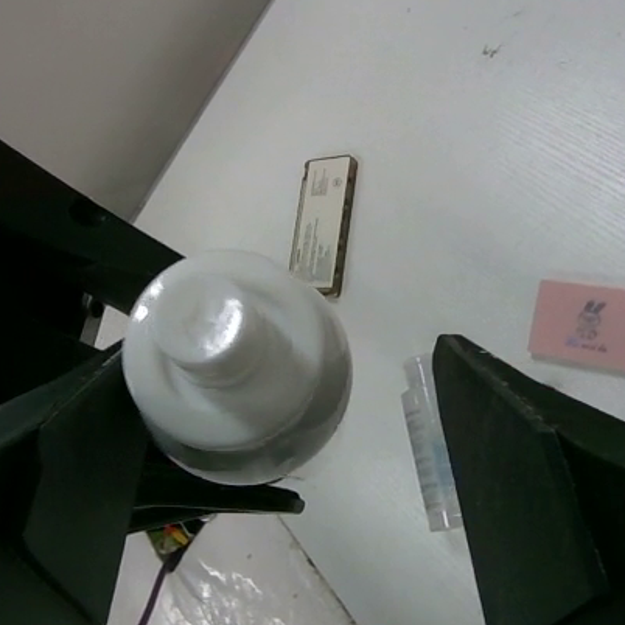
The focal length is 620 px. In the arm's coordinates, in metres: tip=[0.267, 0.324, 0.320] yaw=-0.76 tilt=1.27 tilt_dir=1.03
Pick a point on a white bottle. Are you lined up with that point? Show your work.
White bottle: pixel (235, 352)
Where the gripper would land if lowered straight down: (588, 429)
Gap right in the image ≈ 0.022 m, ignoring height (the point only appears left of the landing spot because of the viewpoint)
Gap up in the image ≈ -0.012 m, ignoring height (the point only appears above the landing spot because of the viewpoint)
Image right, in the arm's axes = (cos(yaw), sin(yaw)) = (cos(-0.76), sin(-0.76)) = (0.725, -0.689)
Image up, in the arm's axes = (-sin(yaw), cos(yaw)) = (0.689, 0.725)
Move = gap right * image right + gap up * image up = 0.022 * (0.725, -0.689) + (-0.012) * (0.689, 0.725) = (0.008, -0.024) m
Goal = tip + move = (0.267, 0.324) + (0.008, -0.024) = (0.275, 0.300) m
Distance to move = sqrt(0.008^2 + (-0.024)^2) = 0.025 m
Lined up (within 0.02 m)? 0.025 >= 0.02, so no
